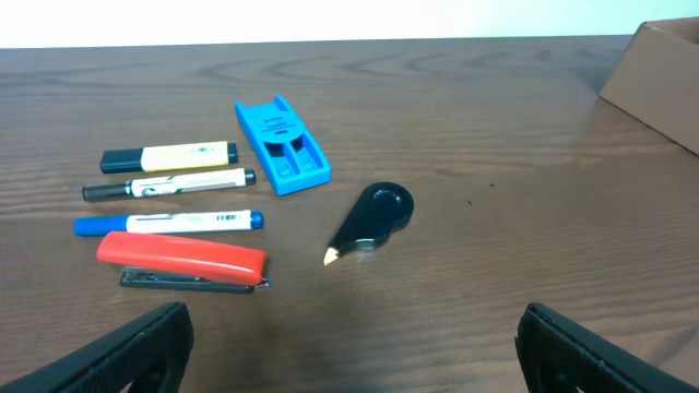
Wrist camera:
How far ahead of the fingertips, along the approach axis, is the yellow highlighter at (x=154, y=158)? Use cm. 23.2 centimetres more.
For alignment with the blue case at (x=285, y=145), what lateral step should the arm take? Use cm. Estimate: 6.3 centimetres to the left.
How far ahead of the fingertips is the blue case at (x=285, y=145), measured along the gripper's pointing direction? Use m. It's 0.249 metres.
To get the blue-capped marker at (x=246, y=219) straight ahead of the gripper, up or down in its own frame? Move the gripper down.
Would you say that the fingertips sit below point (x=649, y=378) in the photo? Nope.
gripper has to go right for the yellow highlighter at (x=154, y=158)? nope
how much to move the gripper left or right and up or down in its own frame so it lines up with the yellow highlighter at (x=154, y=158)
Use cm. It's 18.0 centimetres to the left and 3.7 centimetres down.
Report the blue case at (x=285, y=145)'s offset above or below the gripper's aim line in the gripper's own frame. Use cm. The gripper's vertical error to the blue case at (x=285, y=145), expressed in its own frame, is 3.1 centimetres down.
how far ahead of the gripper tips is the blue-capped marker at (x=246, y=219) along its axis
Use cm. 17.2 centimetres more.
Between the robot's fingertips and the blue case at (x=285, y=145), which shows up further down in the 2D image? The robot's fingertips are further down in the 2D image.
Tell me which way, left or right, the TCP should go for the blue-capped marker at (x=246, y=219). Left, as far as I can tell.
